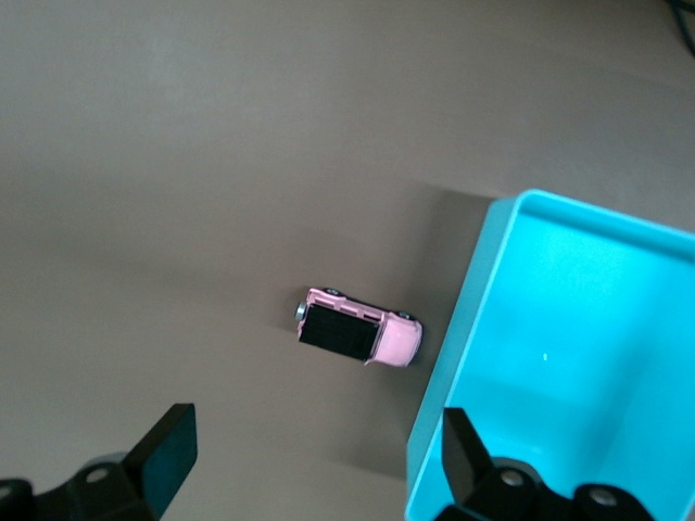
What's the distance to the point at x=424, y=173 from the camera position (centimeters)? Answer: 42.5
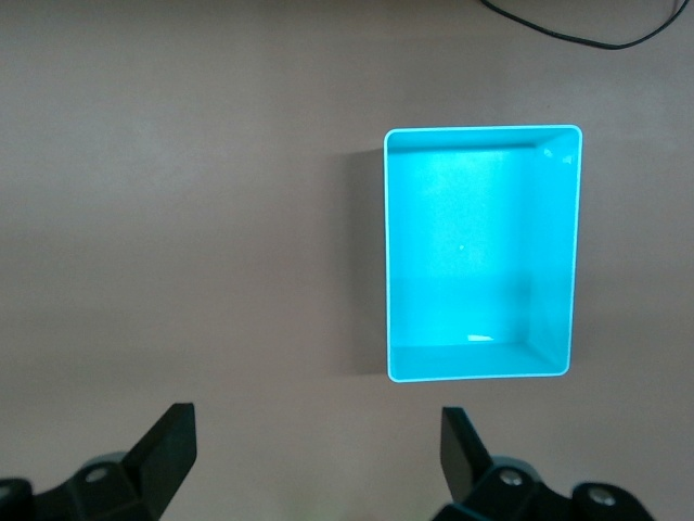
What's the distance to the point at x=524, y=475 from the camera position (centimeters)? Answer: 10.3
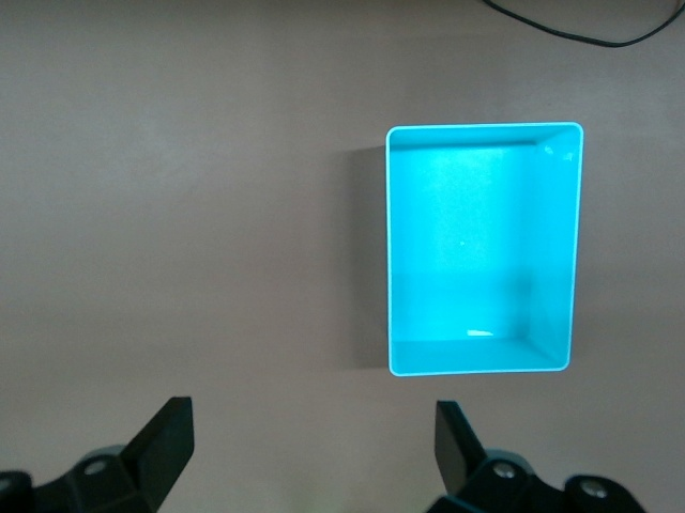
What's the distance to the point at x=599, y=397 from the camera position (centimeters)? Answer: 65.9
